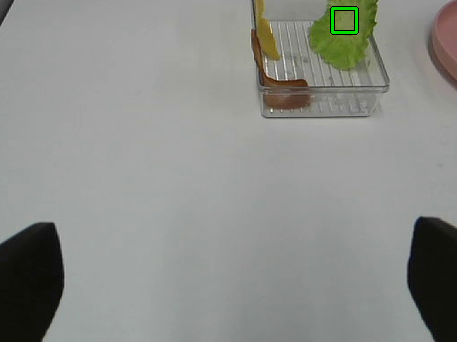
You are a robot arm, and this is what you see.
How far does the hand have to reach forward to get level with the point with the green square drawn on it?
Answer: Ignoring sideways offset, the point with the green square drawn on it is ahead of the fingertips along the gripper's pointing direction by 421mm.
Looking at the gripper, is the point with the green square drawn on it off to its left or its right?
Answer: Relative to the gripper, the point with the green square drawn on it is on the right.
